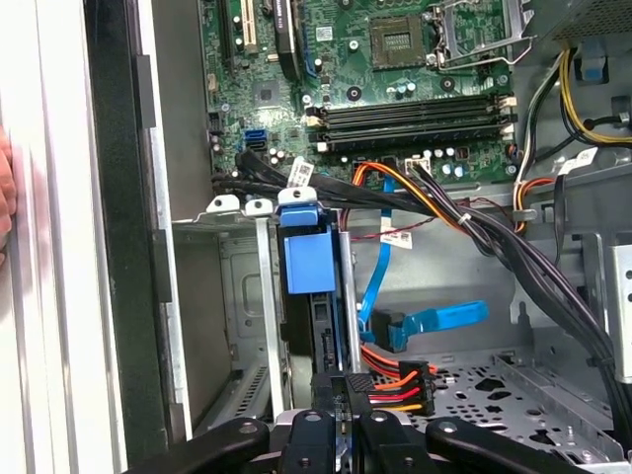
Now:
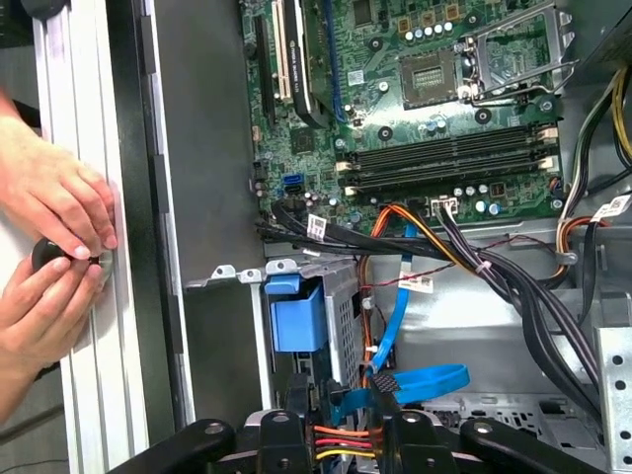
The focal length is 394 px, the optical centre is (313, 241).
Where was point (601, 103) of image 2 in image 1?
[549, 79]
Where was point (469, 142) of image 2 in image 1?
[436, 107]
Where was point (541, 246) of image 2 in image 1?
[497, 209]
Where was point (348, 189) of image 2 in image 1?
[320, 144]
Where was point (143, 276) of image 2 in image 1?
[120, 205]
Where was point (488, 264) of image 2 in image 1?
[468, 216]
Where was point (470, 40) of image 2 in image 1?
[438, 10]
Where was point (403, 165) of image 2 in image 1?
[374, 125]
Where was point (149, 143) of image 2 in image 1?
[132, 39]
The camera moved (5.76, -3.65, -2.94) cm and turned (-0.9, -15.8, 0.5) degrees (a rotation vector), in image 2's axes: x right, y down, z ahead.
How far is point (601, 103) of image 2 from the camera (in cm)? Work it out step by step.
In image 1: (549, 79)
Lens distortion: small
With the camera's turn undone = (549, 79) rotated by (0.9, 15.8, -0.5) degrees = (732, 27)
Shift in x = 732 - 601 = 131 px
Pixels from centre = 732 - 313 = 419 px
Depth = (focal length * move right - pixels from centre * move ahead) / shift = (394 * 5.76 - 419 * (-2.94)) / 131 = (2269.44 - (-1231.86)) / 131 = 3501.3 / 131 = 26.7 cm
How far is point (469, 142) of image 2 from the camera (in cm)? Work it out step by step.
In image 1: (436, 107)
Lens distortion: small
With the camera's turn undone = (436, 107) rotated by (0.9, 15.8, -0.5) degrees = (570, 79)
Shift in x = 570 - 469 = 101 px
Pixels from centre = 570 - 313 = 257 px
Depth = (focal length * move right - pixels from centre * move ahead) / shift = (394 * 5.76 - 257 * (-2.94)) / 101 = (2269.44 - (-755.58)) / 101 = 3025.02 / 101 = 30.0 cm
